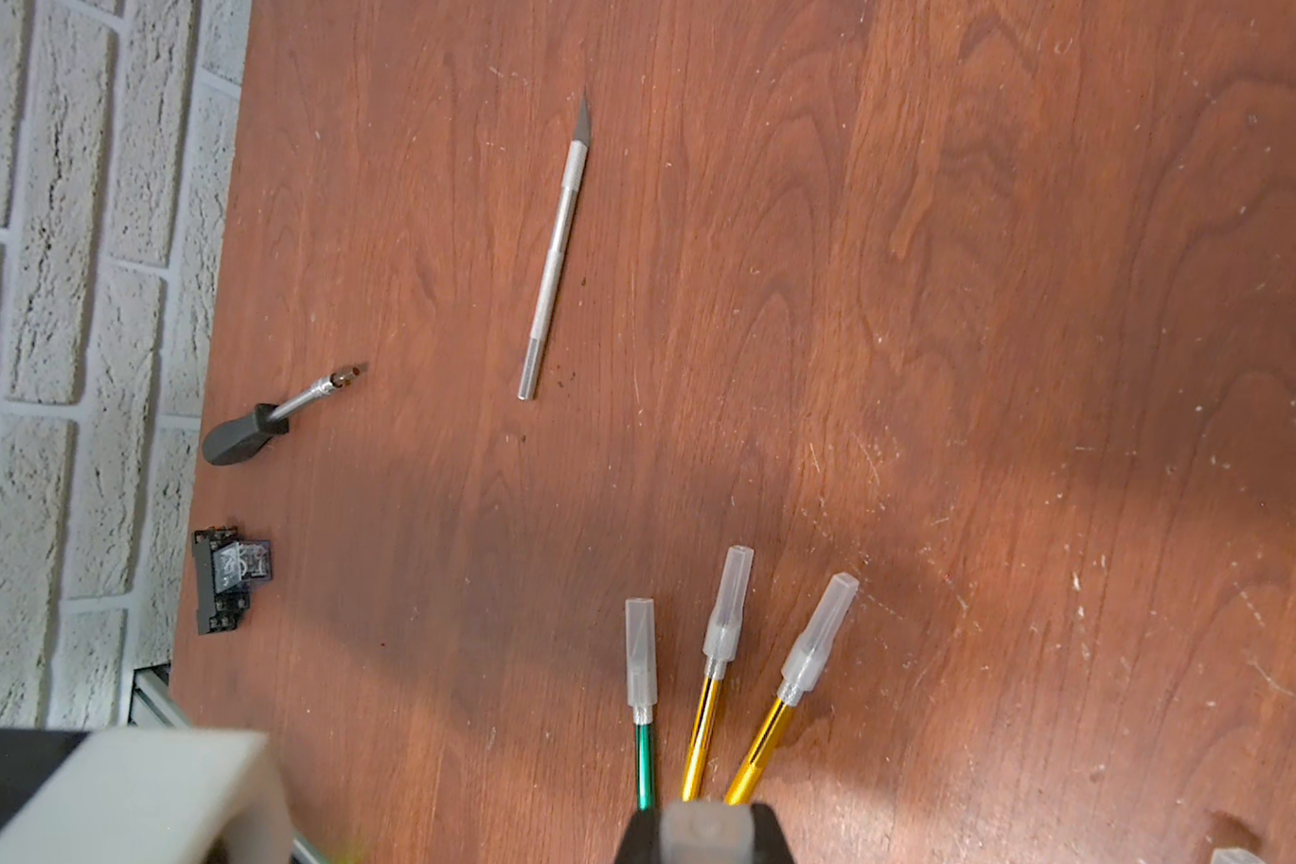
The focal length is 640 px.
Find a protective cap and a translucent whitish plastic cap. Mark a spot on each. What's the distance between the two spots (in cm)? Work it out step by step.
Protective cap: pixel (728, 613), depth ~ 23.7 cm
Translucent whitish plastic cap: pixel (809, 652), depth ~ 22.0 cm
Gap in the image plane ~ 2.9 cm
Depth gap = 23.7 - 22.0 = 1.7 cm
Straight-line distance = sqrt(gap in the image plane**2 + depth gap**2) = sqrt(2.9**2 + 1.7**2) = 3.4 cm
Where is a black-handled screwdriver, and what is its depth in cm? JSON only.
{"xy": [236, 439], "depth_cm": 43.8}
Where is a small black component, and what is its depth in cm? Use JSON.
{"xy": [229, 561], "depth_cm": 43.9}
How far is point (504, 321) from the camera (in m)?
0.323
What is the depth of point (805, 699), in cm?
23.1
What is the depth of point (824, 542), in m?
0.230
